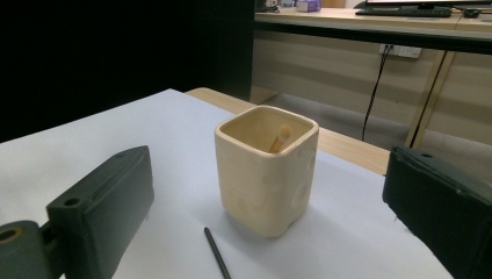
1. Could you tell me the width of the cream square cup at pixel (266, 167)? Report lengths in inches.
3.9 inches
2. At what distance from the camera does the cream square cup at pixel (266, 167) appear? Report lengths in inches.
8.2 inches
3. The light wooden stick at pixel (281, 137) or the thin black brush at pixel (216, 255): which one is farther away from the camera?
The thin black brush
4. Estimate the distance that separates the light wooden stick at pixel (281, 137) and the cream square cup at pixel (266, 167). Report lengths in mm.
33 millimetres
